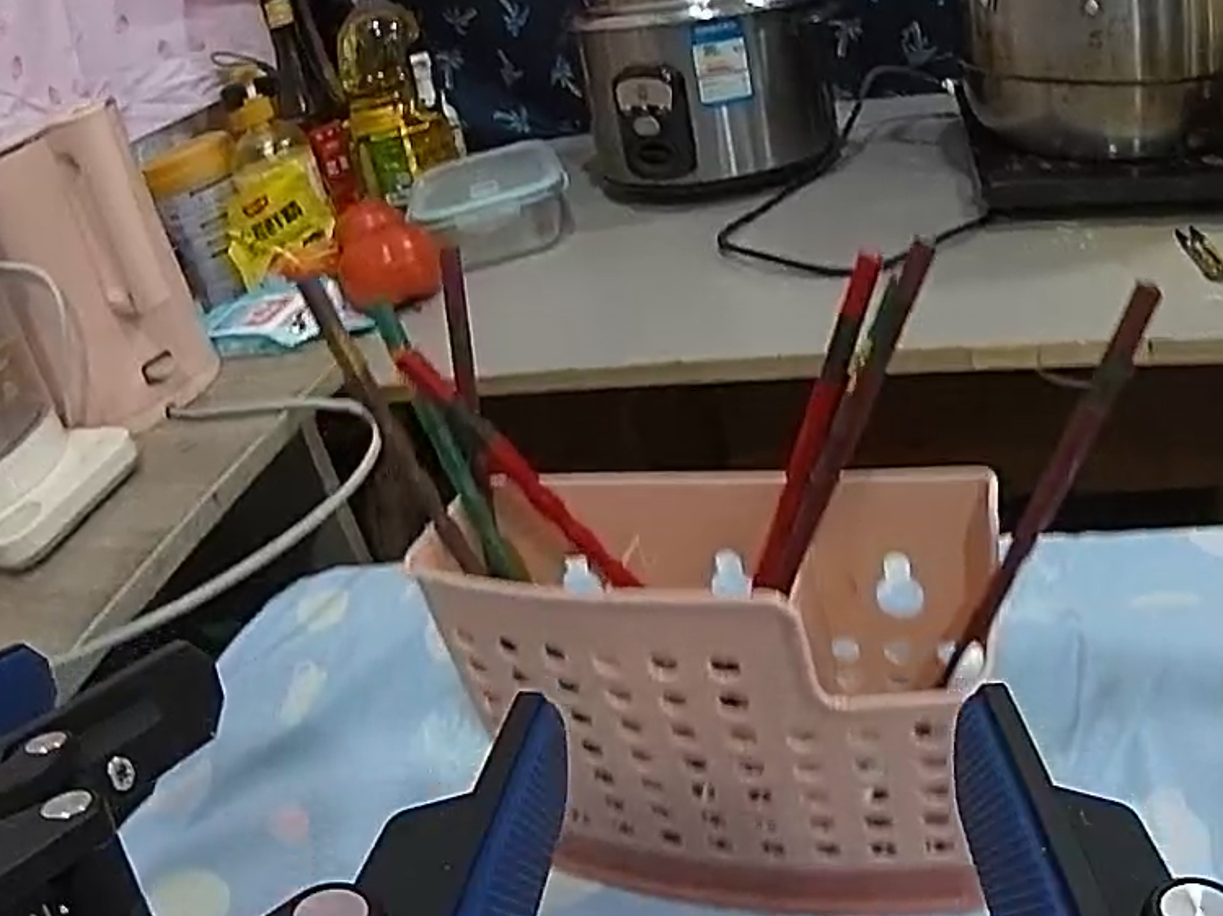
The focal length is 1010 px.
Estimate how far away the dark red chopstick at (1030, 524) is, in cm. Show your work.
Actual size ≈ 12.7 cm
Edges: (957, 662), (1157, 287)
Size in the image = √((1157 − 957)² + (662 − 287)²) = 425 px
Depth = focal length × actual size / size in the image = 1010 × 12.7 / 425 = 30.2 cm
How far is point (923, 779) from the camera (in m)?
0.304
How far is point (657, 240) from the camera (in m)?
0.876
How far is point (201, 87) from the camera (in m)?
0.987
